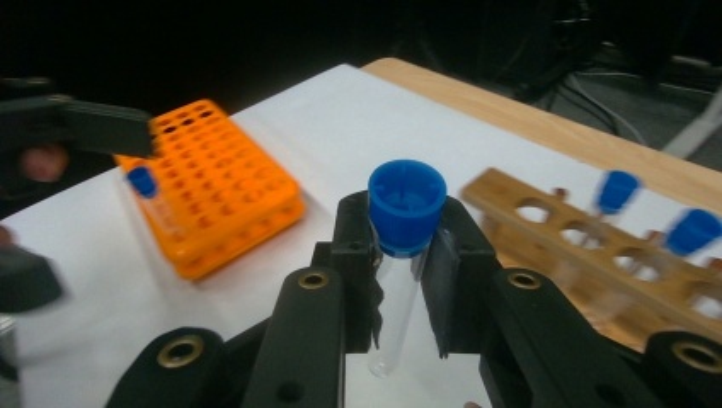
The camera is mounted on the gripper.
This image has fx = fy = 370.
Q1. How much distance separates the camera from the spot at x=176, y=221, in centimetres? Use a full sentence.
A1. The spot at x=176, y=221 sits 29.3 centimetres from the camera.

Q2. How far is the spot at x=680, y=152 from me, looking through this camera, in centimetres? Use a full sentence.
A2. The spot at x=680, y=152 has a depth from the camera of 124.7 centimetres.

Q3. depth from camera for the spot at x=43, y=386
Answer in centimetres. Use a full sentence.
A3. The camera sees the spot at x=43, y=386 at a depth of 27.1 centimetres.

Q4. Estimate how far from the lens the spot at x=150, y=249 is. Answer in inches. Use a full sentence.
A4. Along the camera's viewing axis, the spot at x=150, y=249 is 14.2 inches out.

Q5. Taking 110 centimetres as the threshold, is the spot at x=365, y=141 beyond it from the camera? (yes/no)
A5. no

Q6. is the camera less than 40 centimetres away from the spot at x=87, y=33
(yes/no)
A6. no

